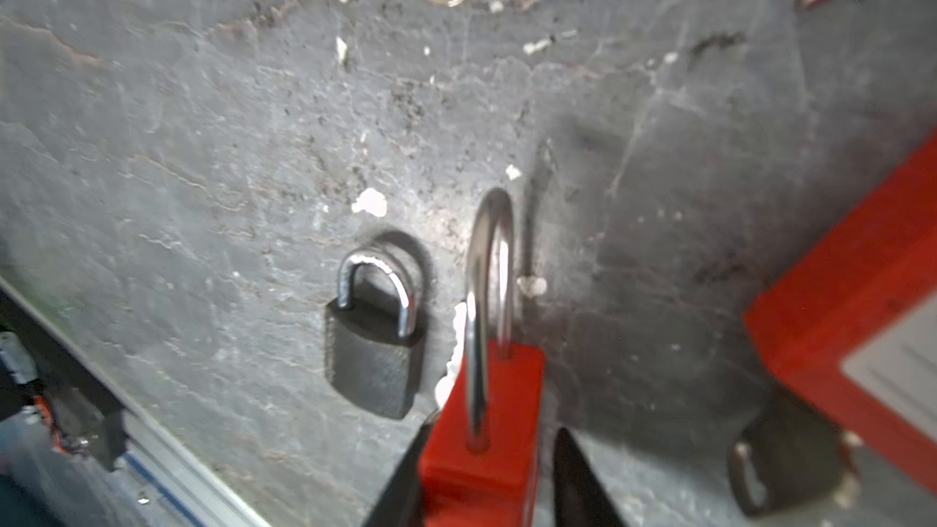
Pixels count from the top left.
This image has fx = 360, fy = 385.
how far do I still have to push forward to be even with the black padlock @ (373, 350)
(Unit: cm)
2.0

Say the move that gets the fingers lined up with the black padlock @ (373, 350). (Unit: cm) Positive means right and down.
[-3.4, -1.2]

How far are the fingers' ends from the small red padlock @ (482, 473)? (Unit: cm)
3.0

